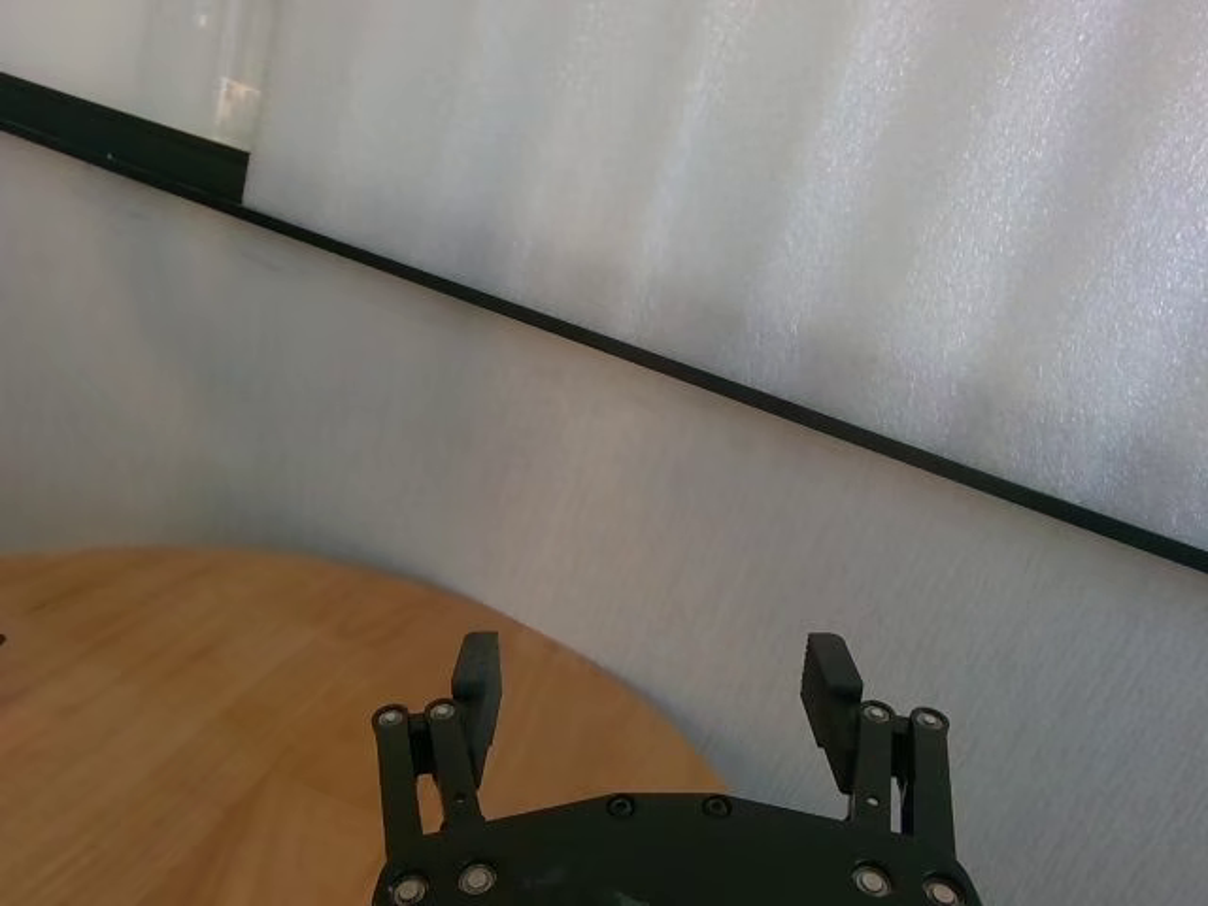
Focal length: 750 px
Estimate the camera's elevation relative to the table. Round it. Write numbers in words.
Twelve inches.
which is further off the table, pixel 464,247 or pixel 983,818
Pixel 464,247.
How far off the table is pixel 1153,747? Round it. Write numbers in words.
Five inches.
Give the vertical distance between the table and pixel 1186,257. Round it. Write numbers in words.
Fifteen inches.
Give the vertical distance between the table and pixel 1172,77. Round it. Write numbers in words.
Nineteen inches.
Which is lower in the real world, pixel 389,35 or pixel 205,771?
Pixel 205,771.
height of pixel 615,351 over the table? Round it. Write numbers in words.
Ten inches.
